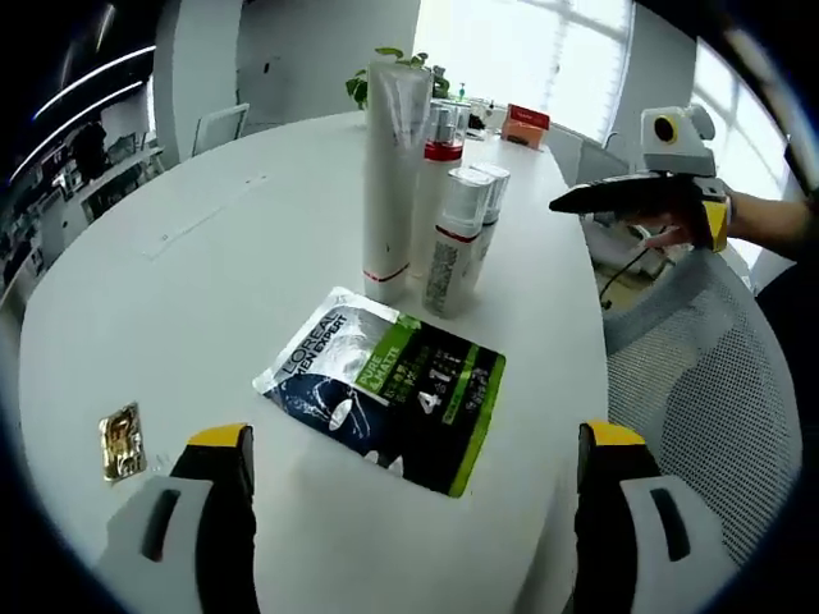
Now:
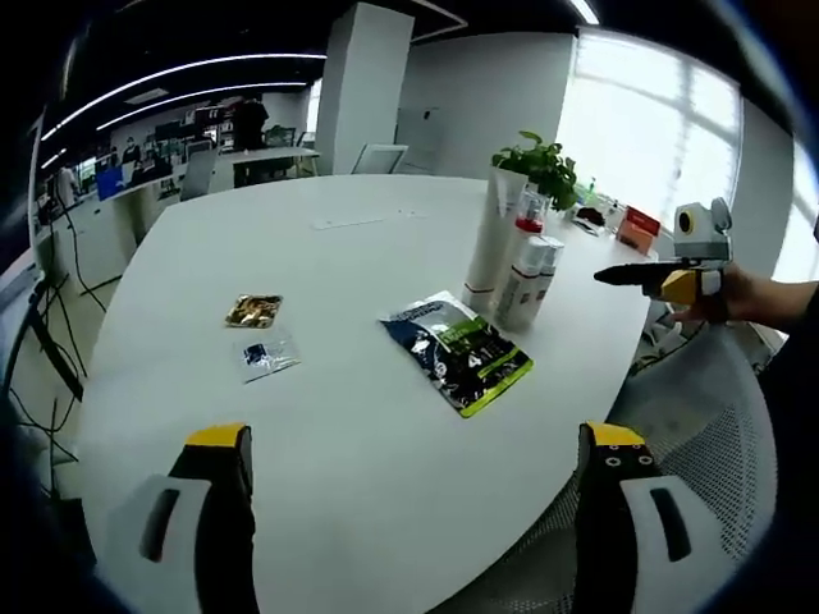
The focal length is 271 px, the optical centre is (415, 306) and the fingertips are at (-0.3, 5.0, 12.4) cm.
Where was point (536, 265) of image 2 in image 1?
[476, 216]
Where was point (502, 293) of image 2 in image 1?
[428, 268]
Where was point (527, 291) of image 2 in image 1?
[469, 257]
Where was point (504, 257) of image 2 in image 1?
[414, 211]
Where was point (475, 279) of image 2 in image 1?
[380, 261]
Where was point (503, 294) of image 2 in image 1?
[431, 270]
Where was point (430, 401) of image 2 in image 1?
[396, 496]
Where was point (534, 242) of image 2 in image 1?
[469, 179]
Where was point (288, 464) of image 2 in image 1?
out of view
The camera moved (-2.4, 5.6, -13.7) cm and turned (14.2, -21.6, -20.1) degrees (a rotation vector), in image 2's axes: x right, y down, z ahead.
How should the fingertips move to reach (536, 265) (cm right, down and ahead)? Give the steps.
Match in image 1: (476, 216)
Lens distortion: too large to triangulate
Estimated depth ≈ 28.8 cm
Right of the camera ≈ 14.0 cm
Down from the camera ≈ -4.7 cm
Offset = (right, down, depth) - fingertips = (14.0, -4.7, 28.8) - (-0.3, 5.0, 12.4) = (14.3, -9.7, 16.4) cm
Would the fingertips close on that exact spot? no
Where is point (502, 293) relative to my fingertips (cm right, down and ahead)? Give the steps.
Match in image 1: (428, 268)
Lens distortion: small
Without the rotation = (428, 268) rotated by (-14.2, 21.6, 20.1) degrees = (537, 361)
Shift in y = 361 - 293 = 68 px
Pixels from centre = 361 - 306 = 55 px
Depth = (focal length × move down - pixels from centre × move ahead) / shift = (271 × 5.6 - 55 × (-13.7)) / 68 = (1517.6 - (-753.5)) / 68 = 2271.1 / 68 = 33.4 cm
Right of the camera ≈ 11.1 cm
Down from the camera ≈ -1.6 cm
Offset = (right, down, depth) - fingertips = (11.1, -1.6, 33.4) - (-0.3, 5.0, 12.4) = (11.4, -6.6, 21.0) cm
Would the fingertips close on that exact spot? no
